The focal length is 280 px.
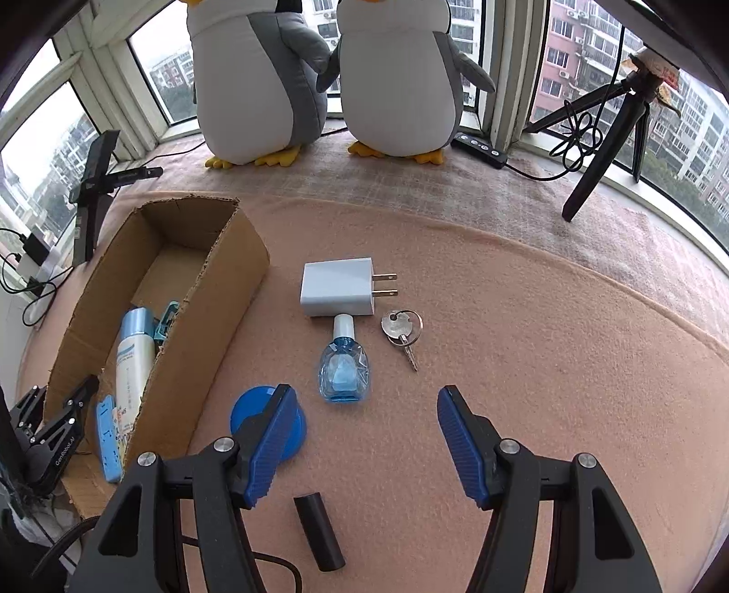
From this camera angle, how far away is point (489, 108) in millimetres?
239

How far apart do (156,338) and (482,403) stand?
24.1cm

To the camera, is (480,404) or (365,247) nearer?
(480,404)

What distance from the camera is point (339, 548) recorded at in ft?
0.392

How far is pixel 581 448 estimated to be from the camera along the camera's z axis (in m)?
0.127

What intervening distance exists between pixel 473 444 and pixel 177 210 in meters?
0.267

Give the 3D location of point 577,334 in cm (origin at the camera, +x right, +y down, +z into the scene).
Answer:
(15.8, 1.8, 16.5)

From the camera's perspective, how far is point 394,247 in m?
0.218

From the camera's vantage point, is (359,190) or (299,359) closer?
(299,359)

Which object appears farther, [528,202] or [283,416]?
[528,202]

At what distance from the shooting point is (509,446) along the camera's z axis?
70mm

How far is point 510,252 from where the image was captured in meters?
0.205

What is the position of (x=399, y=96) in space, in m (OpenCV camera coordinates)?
(0.032, -0.198, 0.203)

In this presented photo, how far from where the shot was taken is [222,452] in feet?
0.220

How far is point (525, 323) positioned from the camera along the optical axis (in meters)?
0.176

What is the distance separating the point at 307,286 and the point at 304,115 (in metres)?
0.213

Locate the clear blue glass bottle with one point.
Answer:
(342,372)

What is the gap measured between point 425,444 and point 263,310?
0.145 meters
